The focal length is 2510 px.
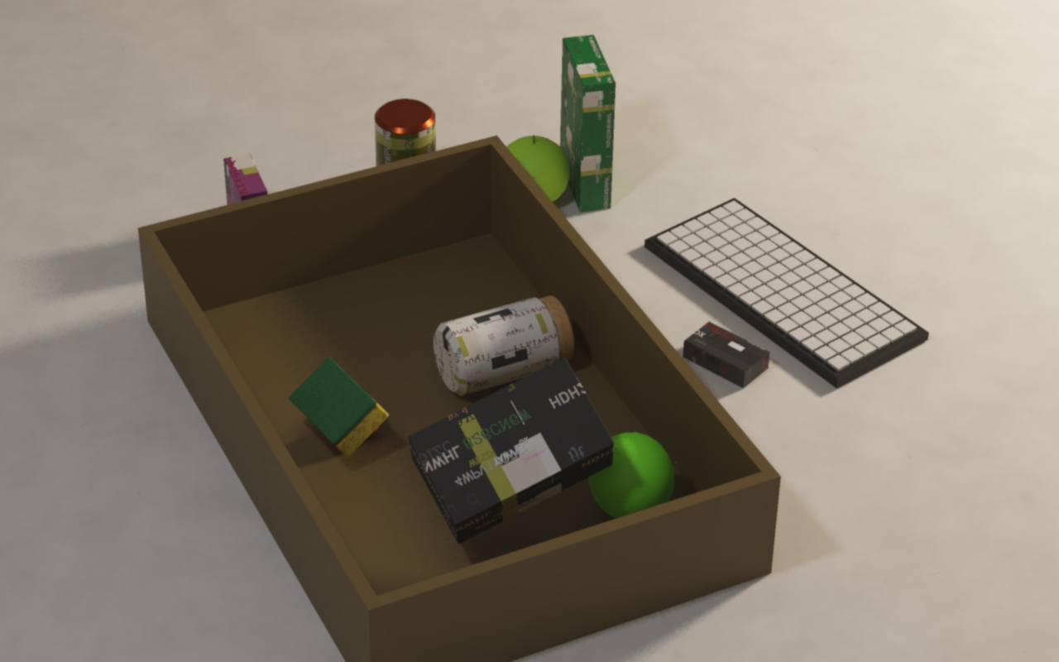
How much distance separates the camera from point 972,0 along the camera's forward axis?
3128 millimetres

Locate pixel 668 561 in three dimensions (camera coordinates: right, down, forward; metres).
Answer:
(0.124, 0.206, 2.243)

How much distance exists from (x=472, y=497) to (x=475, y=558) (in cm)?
10.4

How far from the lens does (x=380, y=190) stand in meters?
2.623

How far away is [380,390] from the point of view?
2514 mm

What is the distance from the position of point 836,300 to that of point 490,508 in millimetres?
549

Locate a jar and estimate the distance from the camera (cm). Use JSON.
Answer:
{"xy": [502, 344], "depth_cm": 247.4}

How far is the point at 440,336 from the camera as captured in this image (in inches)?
97.97

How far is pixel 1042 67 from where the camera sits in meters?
3.008

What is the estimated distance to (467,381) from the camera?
2469mm

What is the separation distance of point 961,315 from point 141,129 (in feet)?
3.145

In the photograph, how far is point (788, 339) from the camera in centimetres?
256.9

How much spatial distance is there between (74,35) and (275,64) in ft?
0.844

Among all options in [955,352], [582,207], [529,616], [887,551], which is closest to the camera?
[529,616]

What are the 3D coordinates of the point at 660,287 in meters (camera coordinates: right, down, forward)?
(0.139, -0.046, 2.658)

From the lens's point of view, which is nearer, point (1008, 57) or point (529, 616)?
point (529, 616)

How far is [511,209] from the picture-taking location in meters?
2.649

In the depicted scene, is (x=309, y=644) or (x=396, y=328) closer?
(x=309, y=644)
